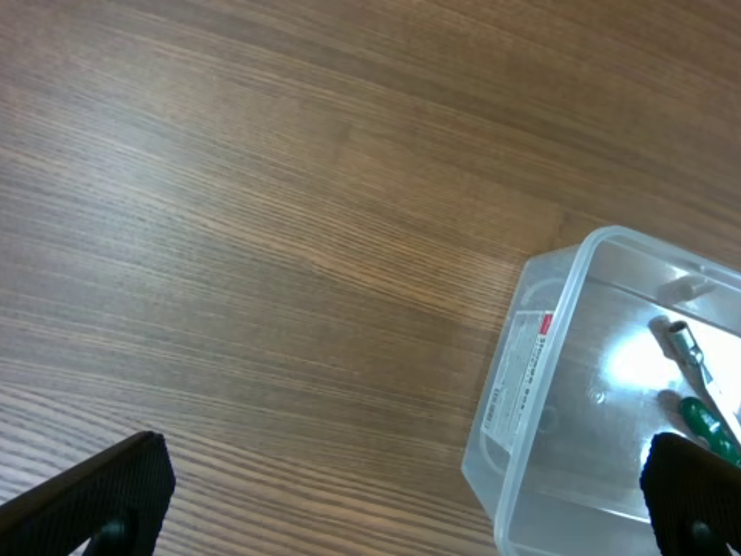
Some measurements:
Is the container at pixel x=587, y=386 positioned less than 200 mm from the arm's fingertips? Return a boolean.
=> false
